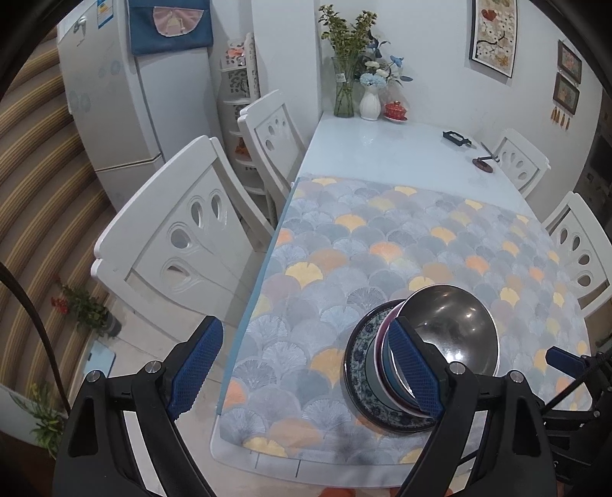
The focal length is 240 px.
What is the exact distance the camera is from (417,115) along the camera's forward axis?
2.907 feet

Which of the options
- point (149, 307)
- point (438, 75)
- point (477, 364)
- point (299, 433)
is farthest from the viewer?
point (438, 75)

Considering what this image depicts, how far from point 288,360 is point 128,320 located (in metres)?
1.332

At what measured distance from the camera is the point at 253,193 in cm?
122.6

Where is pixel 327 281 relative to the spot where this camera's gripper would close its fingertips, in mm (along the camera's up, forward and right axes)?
(-4, 215, 36)

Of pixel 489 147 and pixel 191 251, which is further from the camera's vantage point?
pixel 489 147

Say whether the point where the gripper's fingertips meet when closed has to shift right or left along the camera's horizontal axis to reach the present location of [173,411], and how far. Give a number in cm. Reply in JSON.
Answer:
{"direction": "left", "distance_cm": 4.3}

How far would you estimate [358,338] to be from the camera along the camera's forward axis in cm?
26.6

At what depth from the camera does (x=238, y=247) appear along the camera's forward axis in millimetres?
496

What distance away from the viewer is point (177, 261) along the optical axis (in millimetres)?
343

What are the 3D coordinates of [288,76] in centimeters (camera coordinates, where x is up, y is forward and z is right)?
(69.8, 72.4, -5.8)

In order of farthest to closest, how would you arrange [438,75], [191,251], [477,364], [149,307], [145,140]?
[438,75] → [145,140] → [191,251] → [149,307] → [477,364]

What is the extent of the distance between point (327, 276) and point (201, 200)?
0.268 m

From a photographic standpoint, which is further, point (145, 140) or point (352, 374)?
point (145, 140)

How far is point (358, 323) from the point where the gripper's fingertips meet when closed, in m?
0.169

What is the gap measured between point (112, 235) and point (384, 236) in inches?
16.79

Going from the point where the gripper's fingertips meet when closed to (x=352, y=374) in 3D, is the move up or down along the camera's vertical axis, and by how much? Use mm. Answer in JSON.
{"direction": "down", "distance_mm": 100}

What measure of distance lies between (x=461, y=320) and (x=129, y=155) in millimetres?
1075

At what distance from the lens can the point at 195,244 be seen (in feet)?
1.265

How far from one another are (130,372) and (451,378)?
1.401 m

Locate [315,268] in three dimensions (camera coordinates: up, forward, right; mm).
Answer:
(-22, 360, 19)

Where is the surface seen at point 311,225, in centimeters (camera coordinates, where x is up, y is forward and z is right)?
(5.3, 42.3, 1.6)

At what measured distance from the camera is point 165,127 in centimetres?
70.0

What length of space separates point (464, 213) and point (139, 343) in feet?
4.967

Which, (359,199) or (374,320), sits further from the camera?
(359,199)

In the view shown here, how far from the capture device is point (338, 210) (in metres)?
0.451

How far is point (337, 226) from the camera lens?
422 millimetres
